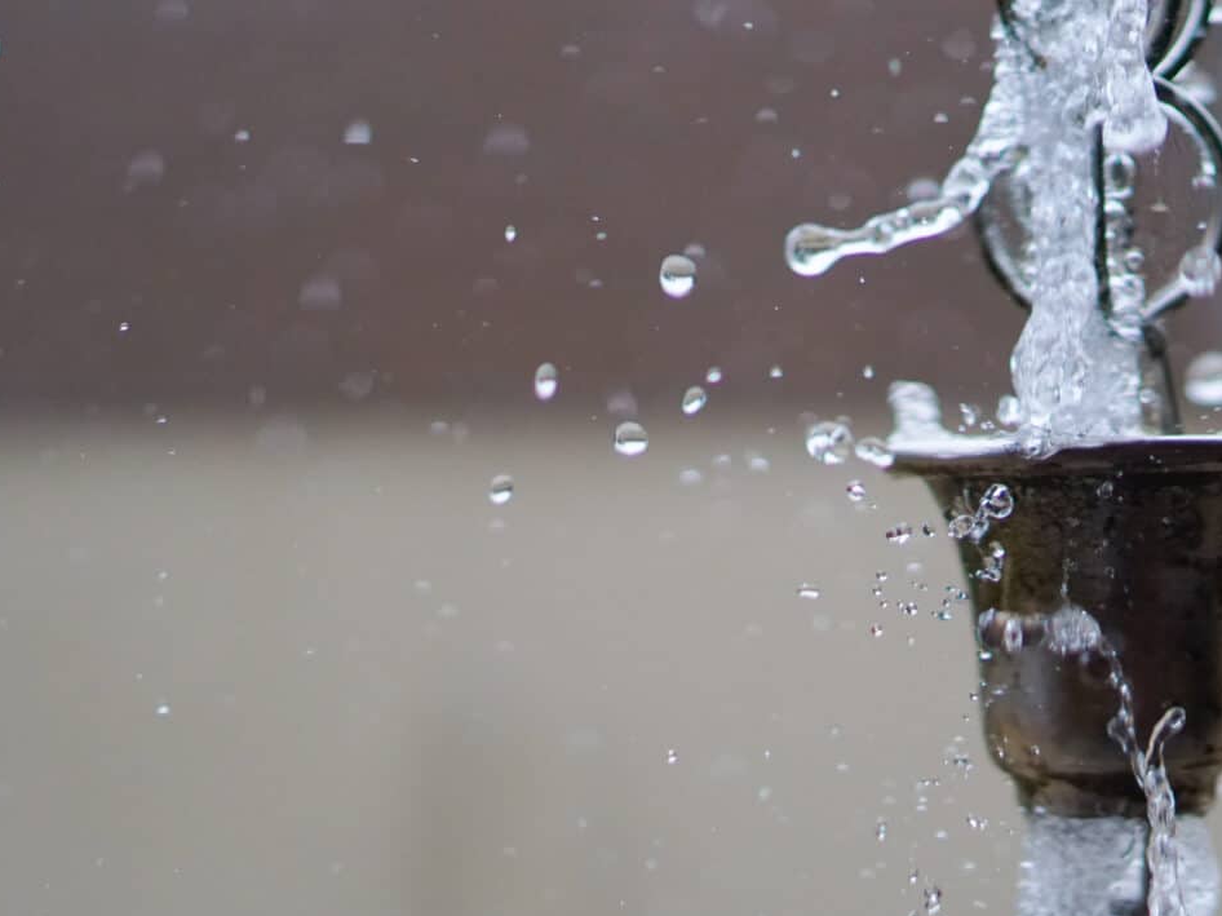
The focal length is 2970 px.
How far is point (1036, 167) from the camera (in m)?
0.614
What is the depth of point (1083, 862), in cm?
58.5
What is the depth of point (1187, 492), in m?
0.553
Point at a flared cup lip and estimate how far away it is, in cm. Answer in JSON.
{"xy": [1129, 454], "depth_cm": 54.1}
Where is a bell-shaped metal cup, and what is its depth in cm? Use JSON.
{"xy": [1134, 588], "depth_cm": 56.1}
